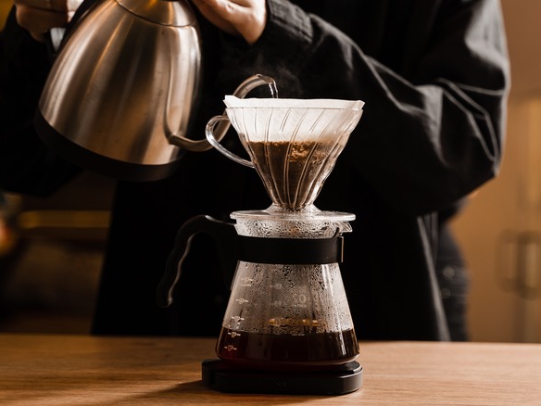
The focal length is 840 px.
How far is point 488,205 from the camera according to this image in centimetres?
364

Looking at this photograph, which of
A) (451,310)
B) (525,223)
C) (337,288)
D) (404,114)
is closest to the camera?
(337,288)

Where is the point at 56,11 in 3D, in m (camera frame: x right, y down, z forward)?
(-0.25, -0.23, 0.99)

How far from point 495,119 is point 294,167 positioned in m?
0.45

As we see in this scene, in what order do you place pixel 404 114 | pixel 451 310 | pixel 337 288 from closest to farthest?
pixel 337 288, pixel 404 114, pixel 451 310

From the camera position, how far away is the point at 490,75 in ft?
3.78

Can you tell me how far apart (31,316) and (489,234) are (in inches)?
78.2

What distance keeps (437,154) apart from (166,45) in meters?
0.38

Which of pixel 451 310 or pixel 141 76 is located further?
pixel 451 310

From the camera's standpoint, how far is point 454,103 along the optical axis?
109cm

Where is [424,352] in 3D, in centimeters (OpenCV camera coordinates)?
(18, 18, 99)

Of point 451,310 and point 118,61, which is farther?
point 451,310

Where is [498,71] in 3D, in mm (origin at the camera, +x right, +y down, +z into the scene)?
(317, -182, 1158)

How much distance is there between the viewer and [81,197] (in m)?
3.85

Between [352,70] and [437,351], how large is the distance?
1.15 feet

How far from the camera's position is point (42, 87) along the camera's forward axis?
1192 mm

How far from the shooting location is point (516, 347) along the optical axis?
3.37 feet

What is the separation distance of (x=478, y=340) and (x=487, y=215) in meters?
0.54

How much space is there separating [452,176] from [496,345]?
0.72 ft

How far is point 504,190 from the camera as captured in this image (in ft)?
11.9

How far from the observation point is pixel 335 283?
32.7 inches

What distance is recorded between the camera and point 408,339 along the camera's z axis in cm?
121

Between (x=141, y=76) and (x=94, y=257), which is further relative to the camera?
(x=94, y=257)
